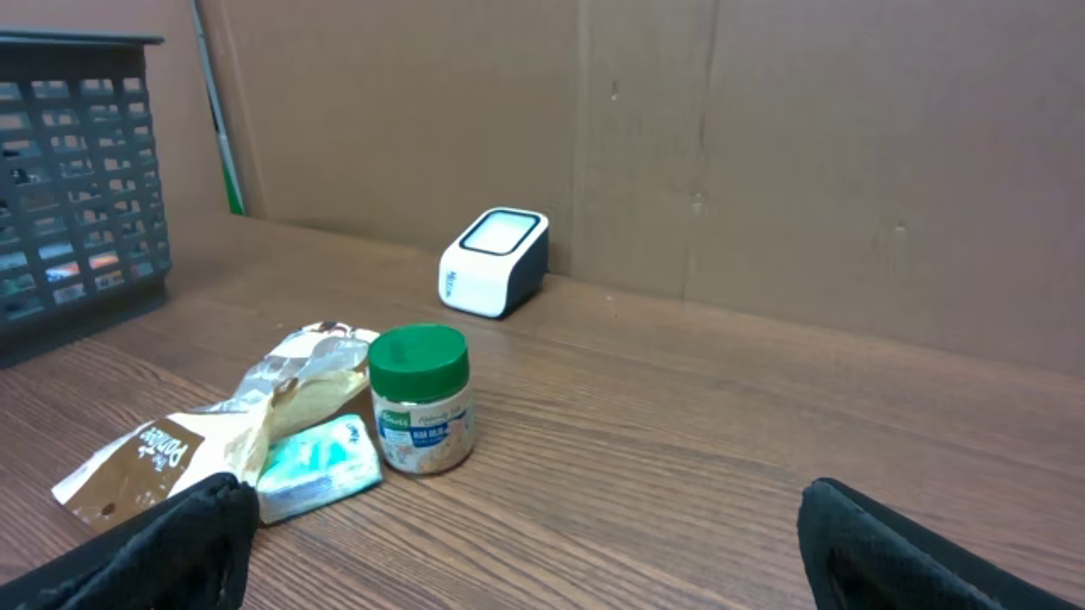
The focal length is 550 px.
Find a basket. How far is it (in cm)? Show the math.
Pixel: (85, 243)
Edges: (85, 34), (85, 310)
Apparent span = 310 - 34 = 276 px
Real span ≈ 26.3 cm
Distance = focal length · real span / apparent span = 550 · 26.3 / 276 = 52.4 cm
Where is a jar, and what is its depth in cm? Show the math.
Pixel: (419, 366)
Edges: (414, 326), (430, 473)
Apparent span = √((430 - 414)² + (473 - 326)²) = 148 px
Real span ≈ 10.0 cm
Distance = focal length · real span / apparent span = 550 · 10.0 / 148 = 37.2 cm
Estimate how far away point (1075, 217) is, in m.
0.456
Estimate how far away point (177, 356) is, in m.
0.523
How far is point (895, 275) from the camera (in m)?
0.535
